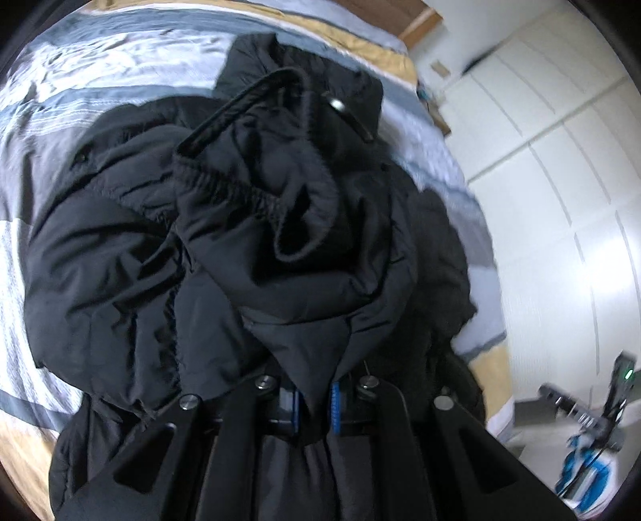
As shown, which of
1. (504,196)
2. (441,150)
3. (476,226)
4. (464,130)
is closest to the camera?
(476,226)

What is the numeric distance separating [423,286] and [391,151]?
35.6 centimetres

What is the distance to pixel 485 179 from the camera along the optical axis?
116.8cm

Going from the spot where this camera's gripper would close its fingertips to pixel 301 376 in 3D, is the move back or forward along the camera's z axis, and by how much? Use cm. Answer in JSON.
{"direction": "back", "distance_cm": 5.4}

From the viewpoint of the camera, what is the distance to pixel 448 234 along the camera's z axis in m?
0.31

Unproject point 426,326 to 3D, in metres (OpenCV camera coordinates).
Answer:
(0.111, 0.058, 0.230)

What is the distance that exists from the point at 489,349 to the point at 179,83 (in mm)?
822

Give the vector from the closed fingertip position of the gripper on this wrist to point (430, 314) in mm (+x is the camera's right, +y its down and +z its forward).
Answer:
(119, 13, 109)

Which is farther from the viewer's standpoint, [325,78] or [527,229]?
[527,229]

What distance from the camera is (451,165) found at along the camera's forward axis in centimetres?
66.9

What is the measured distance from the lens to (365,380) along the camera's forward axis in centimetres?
7.8

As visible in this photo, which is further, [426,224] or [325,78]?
[325,78]

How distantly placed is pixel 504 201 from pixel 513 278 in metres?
0.44

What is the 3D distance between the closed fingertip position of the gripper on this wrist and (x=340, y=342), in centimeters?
4.7

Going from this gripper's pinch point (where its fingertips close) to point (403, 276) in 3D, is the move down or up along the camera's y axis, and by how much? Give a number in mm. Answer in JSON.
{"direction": "up", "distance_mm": 32}

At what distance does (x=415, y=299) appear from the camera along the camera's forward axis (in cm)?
23.3

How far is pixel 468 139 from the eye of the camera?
4.064 ft

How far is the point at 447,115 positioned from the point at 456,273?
1.75 metres

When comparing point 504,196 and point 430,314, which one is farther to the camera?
point 504,196

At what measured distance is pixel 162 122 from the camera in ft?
0.57

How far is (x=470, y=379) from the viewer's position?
0.878ft

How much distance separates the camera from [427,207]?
308mm

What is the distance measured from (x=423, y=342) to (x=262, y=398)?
7.56 inches

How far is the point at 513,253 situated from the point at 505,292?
22.0 cm

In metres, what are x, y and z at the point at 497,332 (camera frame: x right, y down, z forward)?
(0.466, 0.164, 0.500)

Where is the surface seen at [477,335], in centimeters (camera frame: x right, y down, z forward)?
(33.6, 14.0, 42.6)

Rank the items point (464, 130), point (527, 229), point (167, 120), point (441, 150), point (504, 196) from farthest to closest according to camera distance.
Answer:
point (464, 130) > point (504, 196) > point (527, 229) > point (441, 150) > point (167, 120)
